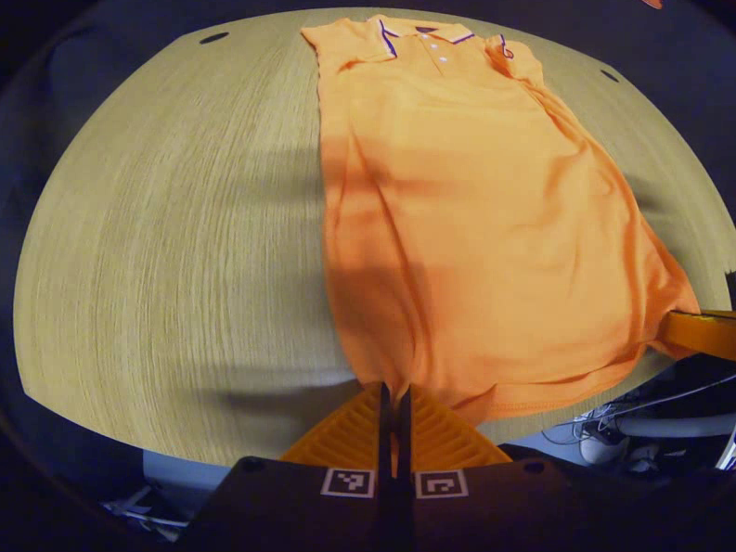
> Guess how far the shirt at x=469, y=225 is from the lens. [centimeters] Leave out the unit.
17.6
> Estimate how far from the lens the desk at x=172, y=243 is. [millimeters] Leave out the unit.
170
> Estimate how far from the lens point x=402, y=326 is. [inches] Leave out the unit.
6.1
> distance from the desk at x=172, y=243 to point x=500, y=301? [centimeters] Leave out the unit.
21.6
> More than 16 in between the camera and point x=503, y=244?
nope
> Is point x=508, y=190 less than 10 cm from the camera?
nope
